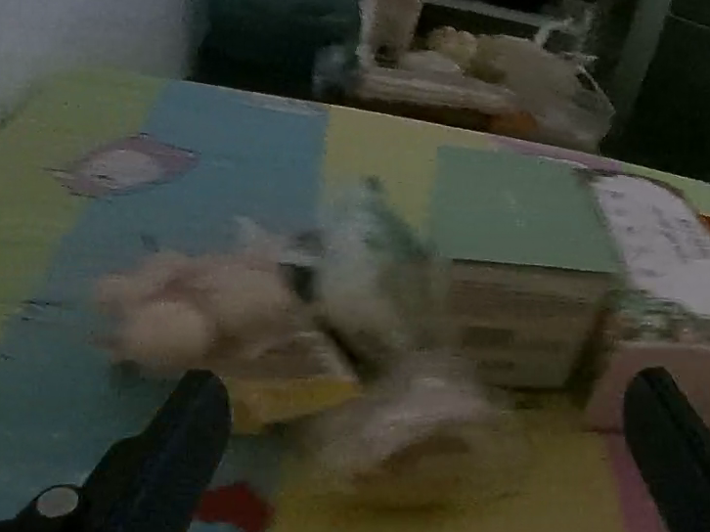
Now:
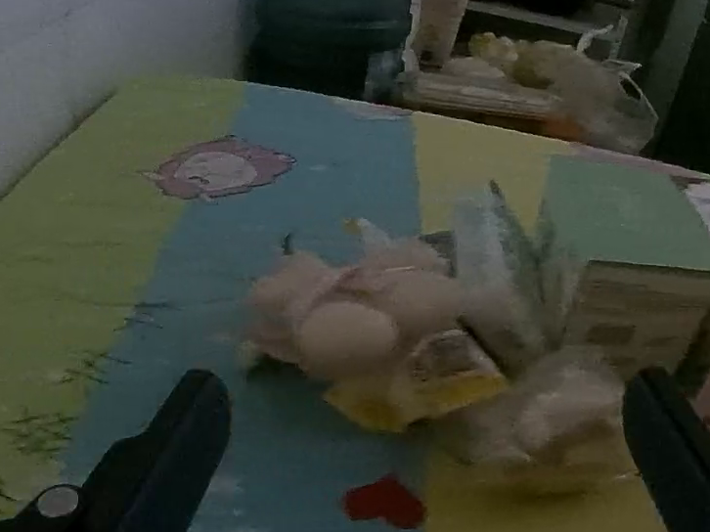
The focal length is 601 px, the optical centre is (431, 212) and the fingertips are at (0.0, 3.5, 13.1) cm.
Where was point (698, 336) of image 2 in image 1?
[589, 341]
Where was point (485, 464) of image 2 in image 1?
[331, 472]
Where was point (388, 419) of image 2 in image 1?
[242, 421]
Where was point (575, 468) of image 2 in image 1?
[424, 481]
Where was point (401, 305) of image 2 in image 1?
[222, 304]
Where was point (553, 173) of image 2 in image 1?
[441, 167]
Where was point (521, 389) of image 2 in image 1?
[376, 395]
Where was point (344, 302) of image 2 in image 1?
[167, 301]
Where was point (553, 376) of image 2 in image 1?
[407, 383]
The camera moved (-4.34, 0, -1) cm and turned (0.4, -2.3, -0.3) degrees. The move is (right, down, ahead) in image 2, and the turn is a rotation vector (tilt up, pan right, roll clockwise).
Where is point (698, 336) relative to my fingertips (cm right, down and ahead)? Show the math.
Match in image 1: (589, 341)
Lens distortion: too large to triangulate
Estimated depth ≈ 24.2 cm
Right of the camera ≈ 11.8 cm
Down from the camera ≈ 5.5 cm
Offset = (right, down, depth) - fingertips = (11.8, 5.5, 24.2) - (0.0, 3.5, 13.1) = (11.8, 2.0, 11.1) cm
If I closed now, would that point be between the fingertips? no
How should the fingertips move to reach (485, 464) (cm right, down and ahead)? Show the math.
Match in image 1: (331, 472)
Lens distortion: too large to triangulate
Estimated depth ≈ 18.4 cm
Right of the camera ≈ 1.8 cm
Down from the camera ≈ 8.2 cm
Offset = (right, down, depth) - fingertips = (1.8, 8.2, 18.4) - (0.0, 3.5, 13.1) = (1.8, 4.7, 5.3) cm
If I closed now, would that point be between the fingertips? no
